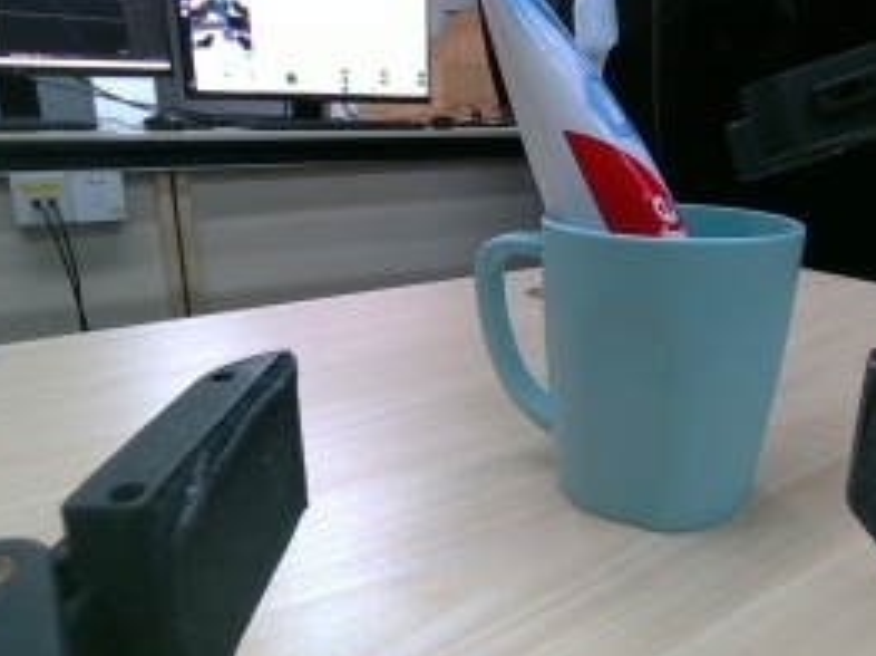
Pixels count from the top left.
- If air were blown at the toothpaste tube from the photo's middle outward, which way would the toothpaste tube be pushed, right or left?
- right
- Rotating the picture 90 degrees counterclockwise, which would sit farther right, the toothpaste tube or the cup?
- the cup
